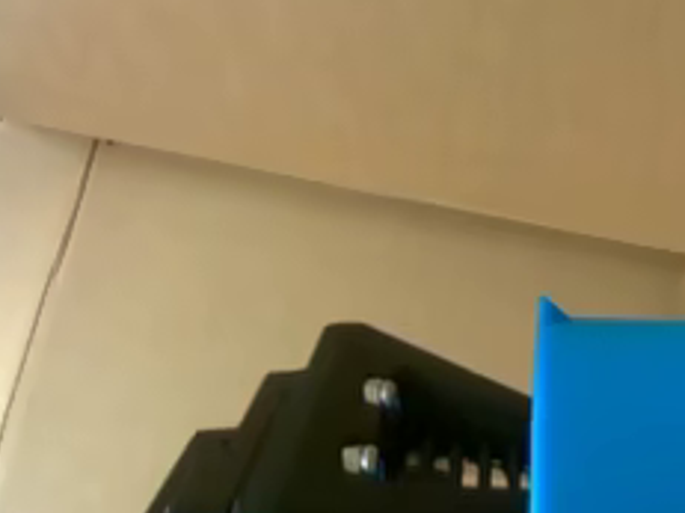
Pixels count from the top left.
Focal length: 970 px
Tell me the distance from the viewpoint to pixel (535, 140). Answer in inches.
31.1 in
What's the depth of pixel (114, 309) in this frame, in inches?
36.8 in
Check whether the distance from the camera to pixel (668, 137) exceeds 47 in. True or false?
False
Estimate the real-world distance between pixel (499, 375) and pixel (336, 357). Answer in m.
0.780 m
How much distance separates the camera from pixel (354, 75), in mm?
757 mm
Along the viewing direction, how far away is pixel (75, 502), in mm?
885 mm
